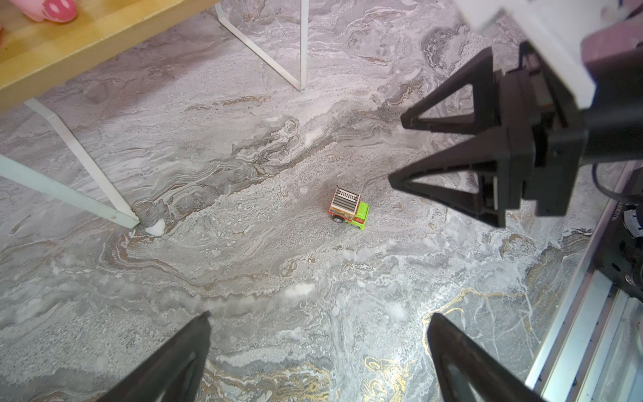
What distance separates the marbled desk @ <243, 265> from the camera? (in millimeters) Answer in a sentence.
The z-distance from the camera to the marbled desk @ <243, 265> is 258 mm.

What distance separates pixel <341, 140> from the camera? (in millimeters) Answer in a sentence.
The z-distance from the camera to pixel <341, 140> is 330 mm.

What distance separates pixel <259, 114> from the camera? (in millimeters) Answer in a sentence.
The z-distance from the camera to pixel <259, 114> is 335 mm.

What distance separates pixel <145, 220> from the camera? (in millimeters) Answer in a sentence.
The z-distance from the camera to pixel <145, 220> is 267 mm.

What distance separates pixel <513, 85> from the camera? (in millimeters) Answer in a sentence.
The z-distance from the camera to pixel <513, 85> is 143 mm.

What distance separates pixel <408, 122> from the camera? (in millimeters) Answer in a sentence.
The z-distance from the camera to pixel <408, 122> is 222 mm.

